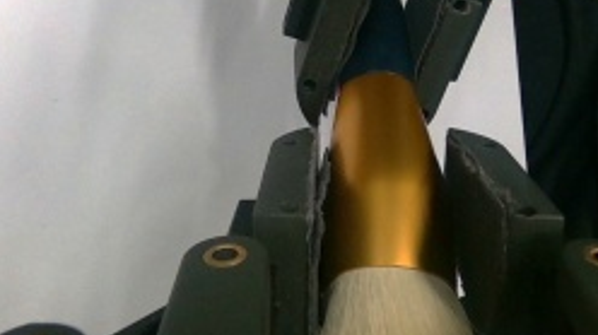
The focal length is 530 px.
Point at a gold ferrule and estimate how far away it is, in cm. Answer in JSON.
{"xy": [384, 230], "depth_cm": 7.5}
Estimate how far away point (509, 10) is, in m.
0.205
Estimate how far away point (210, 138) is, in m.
0.162
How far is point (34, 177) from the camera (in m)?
0.146
